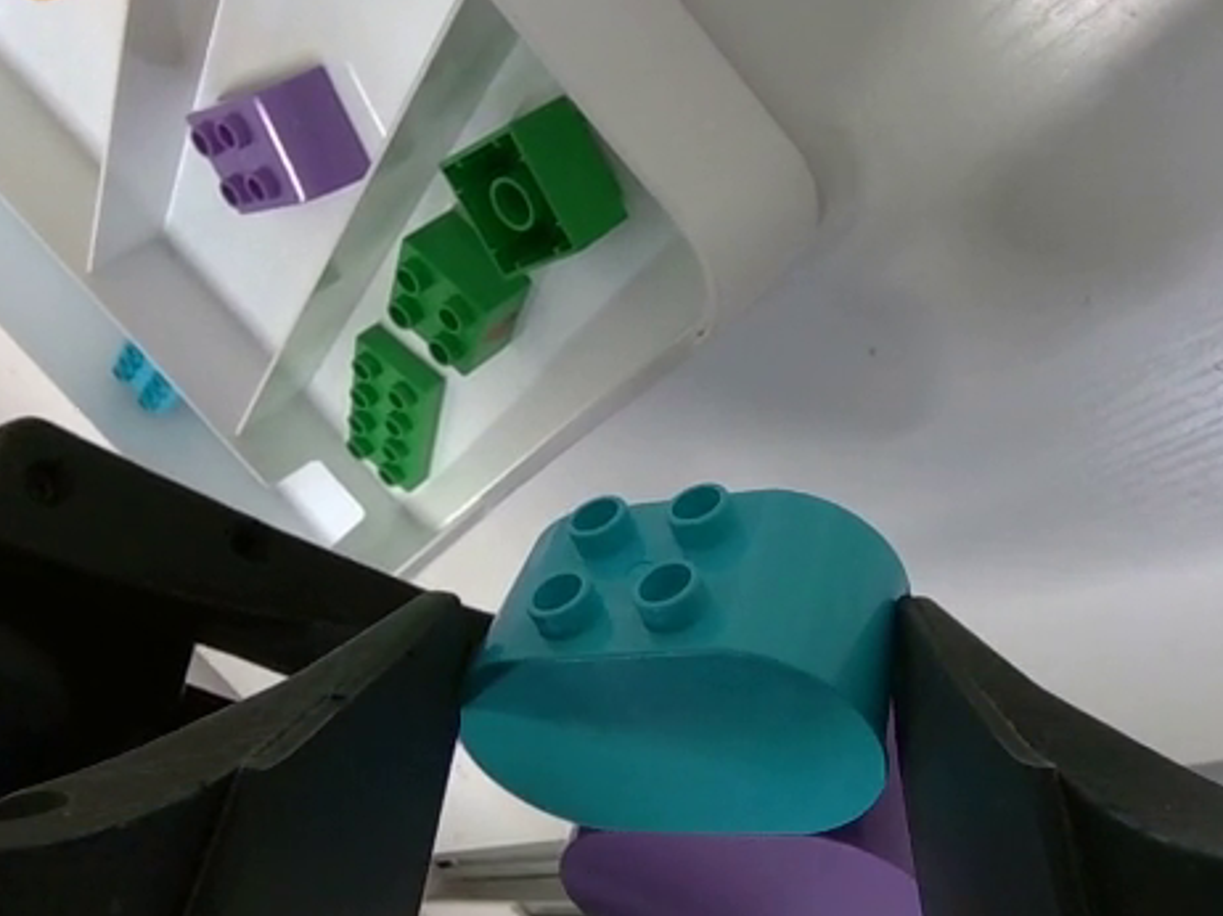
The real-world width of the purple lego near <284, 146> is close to 3 cm.
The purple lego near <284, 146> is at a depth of 29 cm.
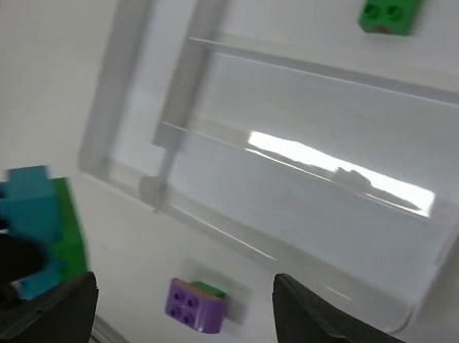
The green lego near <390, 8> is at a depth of 28 cm.
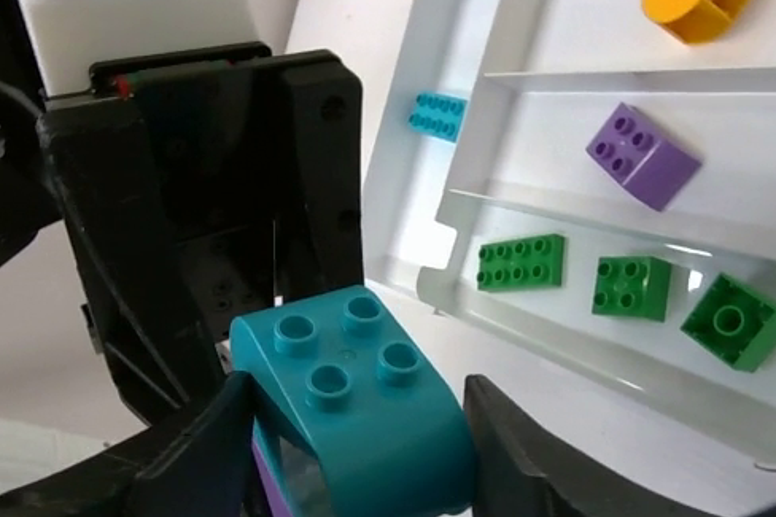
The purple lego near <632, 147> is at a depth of 33 cm.
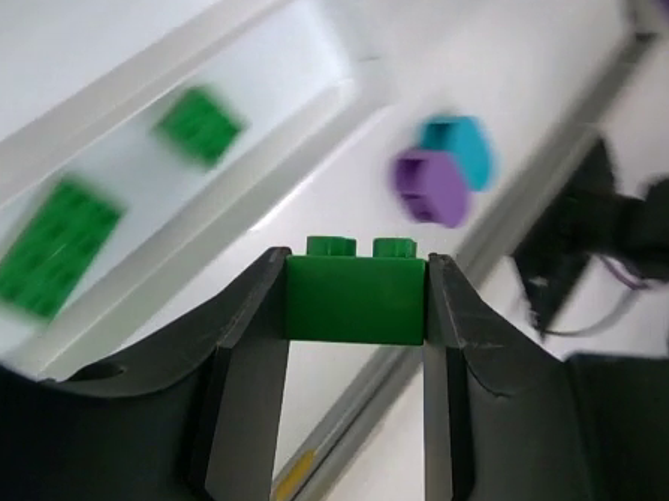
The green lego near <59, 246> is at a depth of 26 cm.
